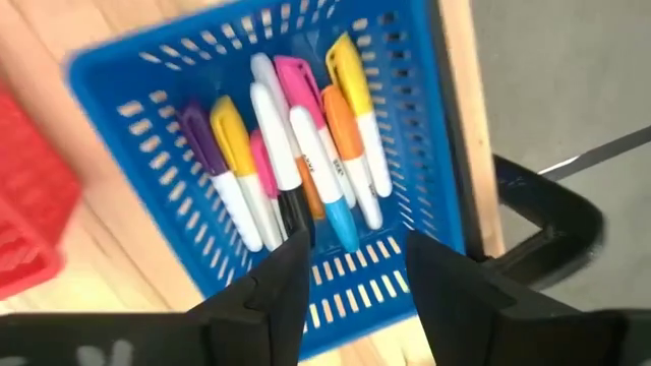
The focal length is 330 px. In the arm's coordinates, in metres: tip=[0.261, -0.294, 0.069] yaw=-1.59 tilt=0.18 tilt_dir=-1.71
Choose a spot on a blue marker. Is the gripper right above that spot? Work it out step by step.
Blue marker: at (321, 171)
Spot straight below the gripper: (325, 176)
Gap right in the picture ≈ -0.001 m
Gap up in the picture ≈ 0.003 m
Picture right, in the arm's axes = (cos(yaw), sin(yaw)) = (cos(-1.59), sin(-1.59)) = (-0.019, -1.000)
Picture up, in the arm's axes = (-sin(yaw), cos(yaw)) = (1.000, -0.019)
Move = gap right × picture right + gap up × picture up = -0.001 × (-0.019, -1.000) + 0.003 × (1.000, -0.019) = (0.003, 0.001) m
New position = tip + move = (0.261, -0.294) + (0.003, 0.001) = (0.264, -0.293) m
Distance to move = √(0.003² + 0.001²) = 0.003 m
Lined up (within 0.02 m)? 0.003 < 0.02, so yes
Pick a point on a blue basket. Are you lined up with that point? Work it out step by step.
Blue basket: at (179, 62)
Spot straight below the gripper: (325, 176)
Gap right in the picture ≈ -0.060 m
Gap up in the picture ≈ 0.054 m
Picture right, in the arm's axes = (cos(yaw), sin(yaw)) = (cos(-1.59), sin(-1.59)) = (-0.019, -1.000)
Picture up, in the arm's axes = (-sin(yaw), cos(yaw)) = (1.000, -0.019)
Move = gap right × picture right + gap up × picture up = -0.060 × (-0.019, -1.000) + 0.054 × (1.000, -0.019) = (0.055, 0.059) m
New position = tip + move = (0.261, -0.294) + (0.055, 0.059) = (0.316, -0.235) m
Distance to move = √(0.055² + 0.059²) = 0.081 m
Lined up (within 0.02 m)? 0.081 ≥ 0.02, so no
